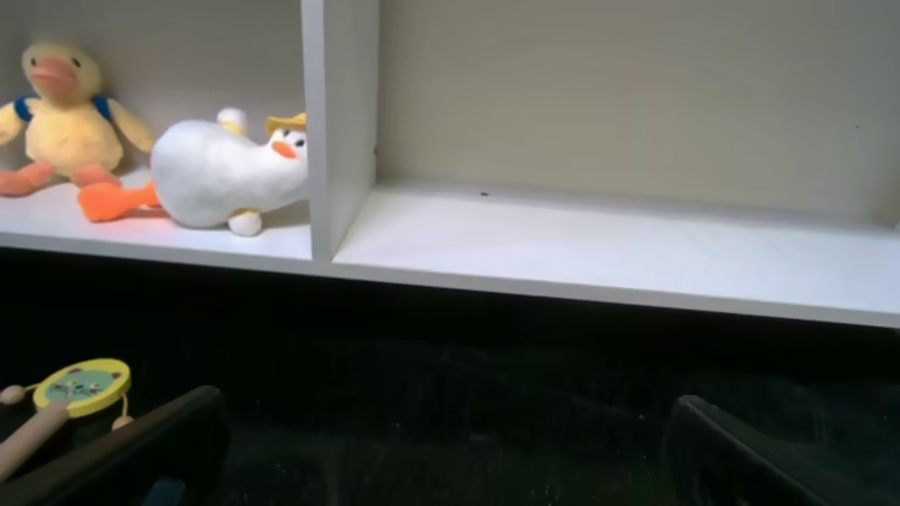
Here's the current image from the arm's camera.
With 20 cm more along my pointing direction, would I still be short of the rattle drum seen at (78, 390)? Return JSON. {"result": false}
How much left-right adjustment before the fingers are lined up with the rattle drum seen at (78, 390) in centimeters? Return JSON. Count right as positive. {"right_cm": -24.1}
